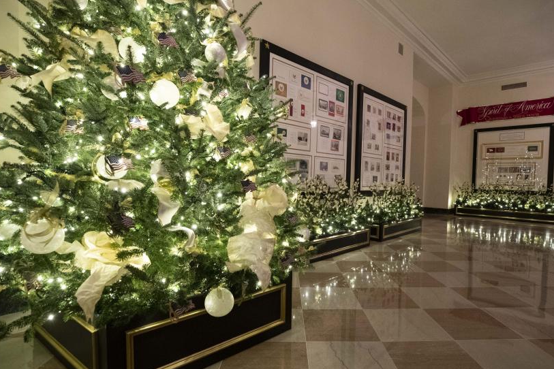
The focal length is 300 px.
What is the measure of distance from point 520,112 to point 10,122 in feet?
33.2

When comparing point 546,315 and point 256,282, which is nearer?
point 256,282

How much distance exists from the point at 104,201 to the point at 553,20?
7749mm

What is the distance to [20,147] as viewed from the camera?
4.43ft

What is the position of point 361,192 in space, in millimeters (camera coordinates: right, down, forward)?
(1438, 140, 4906)

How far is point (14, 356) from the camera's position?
1.59 m

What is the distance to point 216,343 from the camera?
1.49m

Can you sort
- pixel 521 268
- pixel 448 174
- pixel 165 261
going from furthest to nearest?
pixel 448 174
pixel 521 268
pixel 165 261

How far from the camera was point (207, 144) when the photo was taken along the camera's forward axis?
4.48 feet

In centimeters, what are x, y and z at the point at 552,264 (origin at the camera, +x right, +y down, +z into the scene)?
(325, 95, 324)

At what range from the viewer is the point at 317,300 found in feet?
7.33

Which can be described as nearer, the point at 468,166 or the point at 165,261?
the point at 165,261

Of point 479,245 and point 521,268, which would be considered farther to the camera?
point 479,245

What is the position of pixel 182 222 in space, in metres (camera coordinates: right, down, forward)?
(-0.39, 0.16, 1.25)

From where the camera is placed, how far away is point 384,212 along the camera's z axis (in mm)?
4531

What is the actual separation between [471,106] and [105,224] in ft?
33.0

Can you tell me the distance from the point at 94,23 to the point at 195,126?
0.65 metres

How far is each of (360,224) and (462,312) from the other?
2090 millimetres

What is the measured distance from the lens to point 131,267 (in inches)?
44.4

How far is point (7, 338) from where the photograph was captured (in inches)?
69.0

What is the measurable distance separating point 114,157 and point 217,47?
0.65 meters

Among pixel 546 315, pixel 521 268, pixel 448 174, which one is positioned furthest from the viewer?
pixel 448 174

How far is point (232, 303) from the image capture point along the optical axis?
122 centimetres
